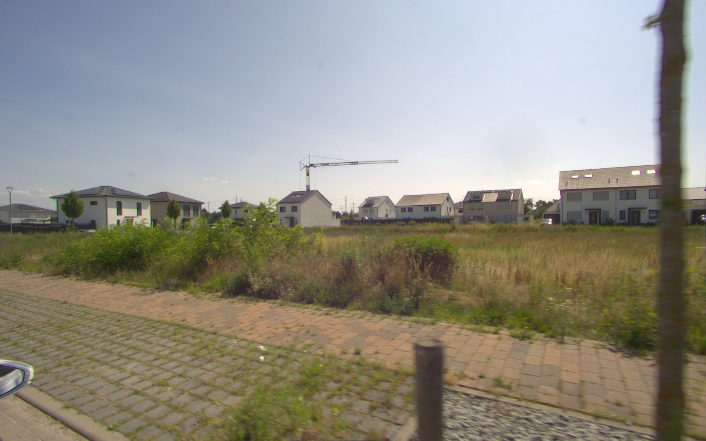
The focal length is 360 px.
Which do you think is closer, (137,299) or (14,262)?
(137,299)

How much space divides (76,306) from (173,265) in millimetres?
2668

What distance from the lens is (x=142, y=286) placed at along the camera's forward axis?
324 inches

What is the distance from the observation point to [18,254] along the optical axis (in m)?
12.9

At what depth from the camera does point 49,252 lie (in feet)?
42.9

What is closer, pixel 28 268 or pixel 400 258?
pixel 400 258

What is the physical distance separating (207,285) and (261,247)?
1.37 m

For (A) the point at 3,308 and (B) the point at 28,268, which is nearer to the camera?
(A) the point at 3,308

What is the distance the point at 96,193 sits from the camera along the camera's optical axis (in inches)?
2348

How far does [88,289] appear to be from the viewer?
26.9 feet

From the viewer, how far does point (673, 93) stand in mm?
1610

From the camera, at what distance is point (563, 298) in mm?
5313

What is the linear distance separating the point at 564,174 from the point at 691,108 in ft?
230

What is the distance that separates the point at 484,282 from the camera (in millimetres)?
6298

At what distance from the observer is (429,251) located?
22.7ft

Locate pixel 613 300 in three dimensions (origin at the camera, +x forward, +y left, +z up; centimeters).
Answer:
(483, -348, -93)

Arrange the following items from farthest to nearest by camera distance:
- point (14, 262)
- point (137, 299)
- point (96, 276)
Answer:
1. point (14, 262)
2. point (96, 276)
3. point (137, 299)

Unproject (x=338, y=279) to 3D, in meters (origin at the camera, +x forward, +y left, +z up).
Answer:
(6.69, 0.27, -0.93)

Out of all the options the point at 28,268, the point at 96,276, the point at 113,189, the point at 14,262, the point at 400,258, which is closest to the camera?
the point at 400,258

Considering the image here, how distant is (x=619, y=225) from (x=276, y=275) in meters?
59.8

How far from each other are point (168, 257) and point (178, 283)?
1787 millimetres

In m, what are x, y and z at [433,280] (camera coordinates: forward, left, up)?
(6.56, -1.46, -0.92)

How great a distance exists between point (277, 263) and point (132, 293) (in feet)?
10.3
